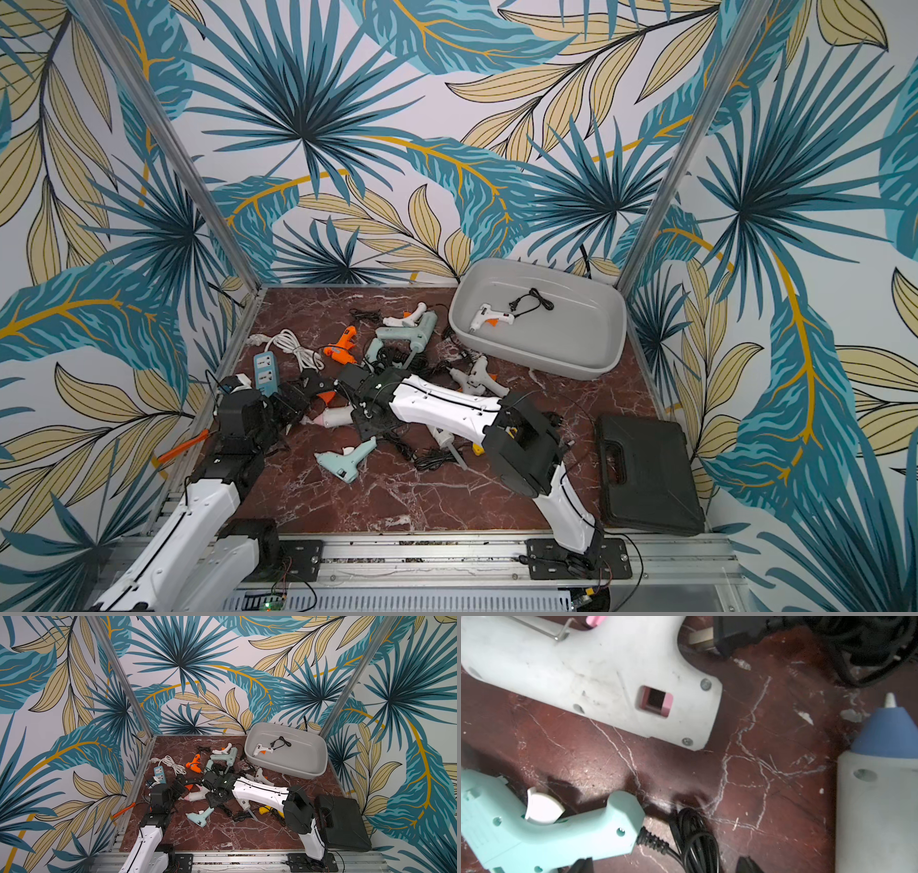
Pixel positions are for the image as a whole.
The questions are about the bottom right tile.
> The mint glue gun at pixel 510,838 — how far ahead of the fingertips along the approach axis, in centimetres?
about 4.3 centimetres
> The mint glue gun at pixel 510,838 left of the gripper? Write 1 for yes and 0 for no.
1
